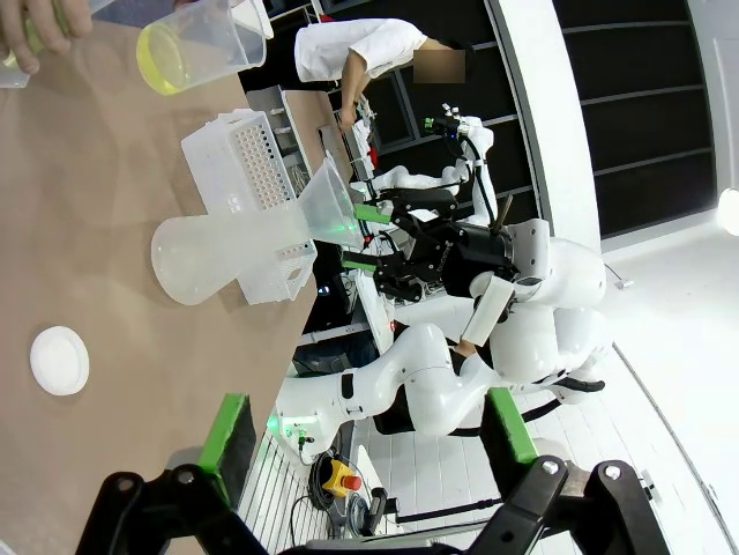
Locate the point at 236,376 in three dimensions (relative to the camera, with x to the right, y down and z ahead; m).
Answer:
(-0.173, 0.121, 0.527)

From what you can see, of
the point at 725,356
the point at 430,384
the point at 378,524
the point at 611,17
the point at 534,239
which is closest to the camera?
the point at 534,239

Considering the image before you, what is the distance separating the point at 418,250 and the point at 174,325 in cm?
28.2

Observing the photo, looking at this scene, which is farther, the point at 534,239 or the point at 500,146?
the point at 500,146

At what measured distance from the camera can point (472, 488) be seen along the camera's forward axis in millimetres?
2718

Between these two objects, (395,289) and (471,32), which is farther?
(471,32)

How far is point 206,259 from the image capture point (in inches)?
16.21

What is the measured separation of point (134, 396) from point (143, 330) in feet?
0.23

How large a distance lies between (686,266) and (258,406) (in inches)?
199.60

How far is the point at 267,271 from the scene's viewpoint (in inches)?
23.08

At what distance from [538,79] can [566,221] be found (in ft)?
5.67

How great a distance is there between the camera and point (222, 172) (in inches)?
20.89

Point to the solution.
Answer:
(164, 61)

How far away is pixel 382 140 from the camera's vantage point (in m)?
4.92

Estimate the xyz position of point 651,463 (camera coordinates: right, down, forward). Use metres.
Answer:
(2.018, 1.261, 2.284)

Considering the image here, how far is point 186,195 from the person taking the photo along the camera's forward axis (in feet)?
1.69

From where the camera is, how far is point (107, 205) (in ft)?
1.17

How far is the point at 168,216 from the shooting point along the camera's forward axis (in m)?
0.46
